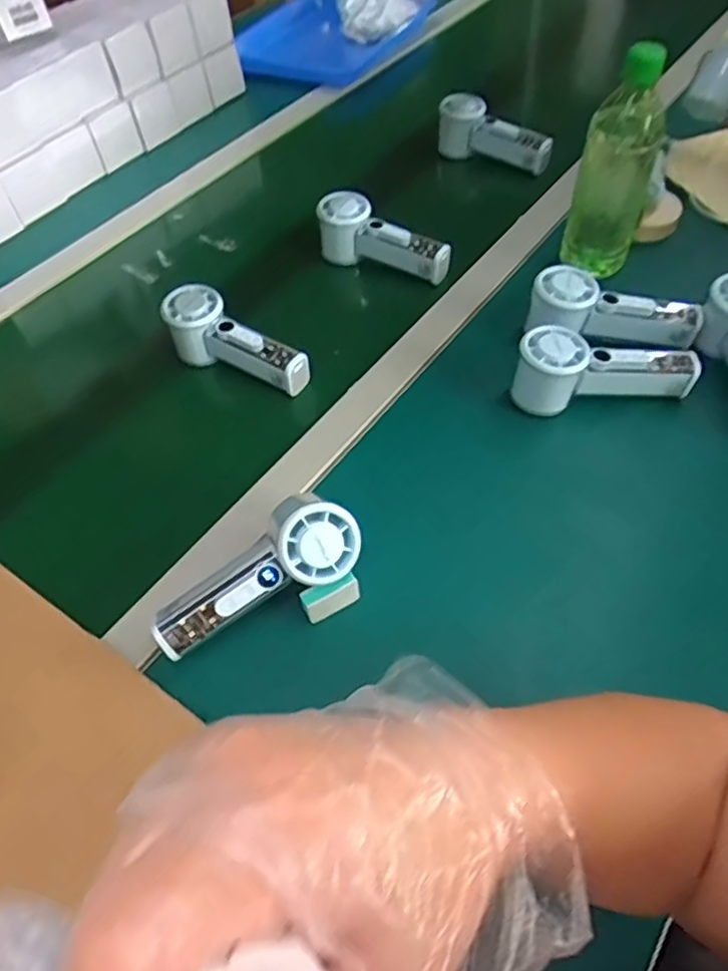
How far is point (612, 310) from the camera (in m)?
0.587
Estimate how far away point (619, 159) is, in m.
0.599
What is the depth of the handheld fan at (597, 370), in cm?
56.3
